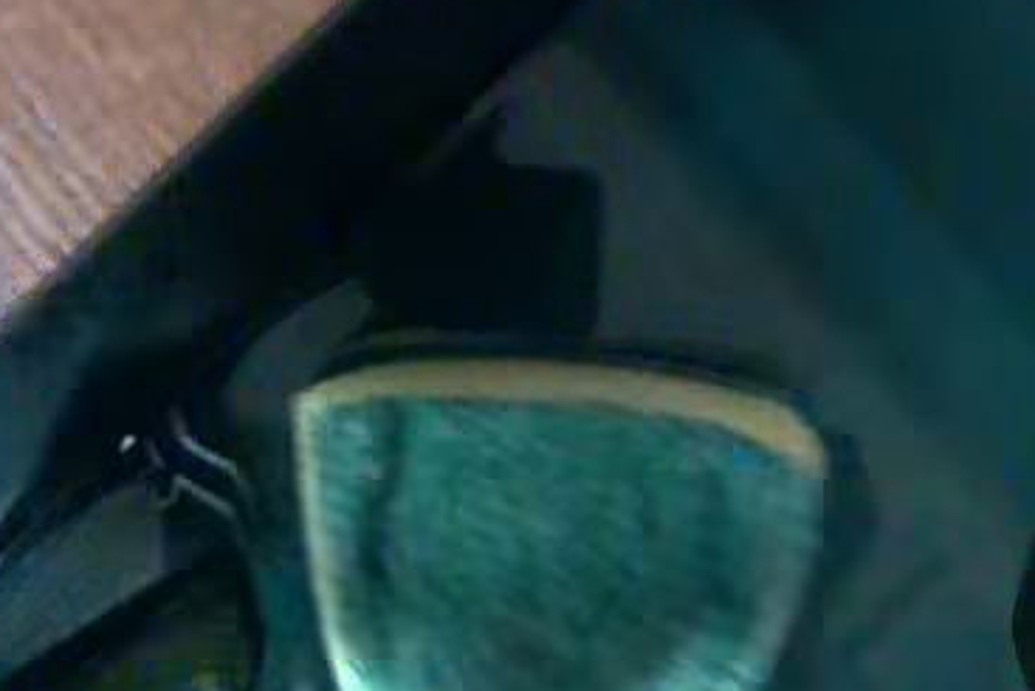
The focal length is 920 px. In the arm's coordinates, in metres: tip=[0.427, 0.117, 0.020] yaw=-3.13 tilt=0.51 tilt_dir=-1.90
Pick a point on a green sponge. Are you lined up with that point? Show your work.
Green sponge: pixel (559, 562)
Going straight down, the gripper lands at: (623, 570)
Gap right in the picture ≈ -0.007 m
Gap up in the picture ≈ 0.001 m
Picture right, in the arm's axes = (cos(yaw), sin(yaw)) = (cos(-3.13), sin(-3.13)) = (-1.000, -0.012)
Picture up, in the arm's axes = (-sin(yaw), cos(yaw)) = (0.012, -1.000)
Move = gap right × picture right + gap up × picture up = -0.007 × (-1.000, -0.012) + 0.001 × (0.012, -1.000) = (0.007, -0.001) m
Target = tip + move = (0.427, 0.117) + (0.007, -0.001) = (0.434, 0.116) m
Distance to move = √(0.007² + (-0.001)²) = 0.007 m
Lined up (within 0.02 m)? 0.007 < 0.02, so yes
